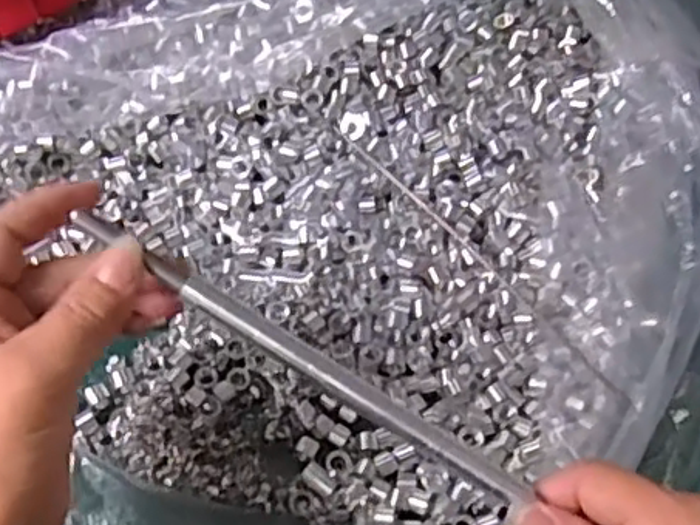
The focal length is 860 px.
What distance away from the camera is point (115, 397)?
413 mm

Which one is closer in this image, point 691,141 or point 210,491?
point 210,491

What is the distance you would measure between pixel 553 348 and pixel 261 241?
161mm

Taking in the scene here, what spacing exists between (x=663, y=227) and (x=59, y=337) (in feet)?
1.02

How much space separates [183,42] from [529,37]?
201mm

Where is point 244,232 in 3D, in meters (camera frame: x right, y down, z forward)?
(-0.057, -0.016, 0.463)

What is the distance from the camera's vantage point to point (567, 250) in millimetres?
456

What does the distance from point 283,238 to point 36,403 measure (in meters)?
0.20

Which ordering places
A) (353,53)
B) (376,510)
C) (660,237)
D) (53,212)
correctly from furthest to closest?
(353,53) → (660,237) → (376,510) → (53,212)

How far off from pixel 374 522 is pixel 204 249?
0.17m

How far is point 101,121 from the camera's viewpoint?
1.564 ft

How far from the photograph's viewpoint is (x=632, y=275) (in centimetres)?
45.5

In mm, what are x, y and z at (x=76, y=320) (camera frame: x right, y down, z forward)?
(-95, 20, 293)

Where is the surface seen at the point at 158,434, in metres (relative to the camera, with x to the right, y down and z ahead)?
(-0.090, 0.081, 0.399)

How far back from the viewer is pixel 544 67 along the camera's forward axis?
1.621ft

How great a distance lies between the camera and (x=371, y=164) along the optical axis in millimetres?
473

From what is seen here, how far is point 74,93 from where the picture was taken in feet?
1.56

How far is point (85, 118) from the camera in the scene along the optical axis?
1.563 feet

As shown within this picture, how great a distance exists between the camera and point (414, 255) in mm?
448

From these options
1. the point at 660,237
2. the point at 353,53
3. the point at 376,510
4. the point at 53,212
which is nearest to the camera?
the point at 53,212

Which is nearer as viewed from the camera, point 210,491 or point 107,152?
point 210,491

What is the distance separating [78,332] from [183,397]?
0.13 metres

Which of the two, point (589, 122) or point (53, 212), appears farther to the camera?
point (589, 122)
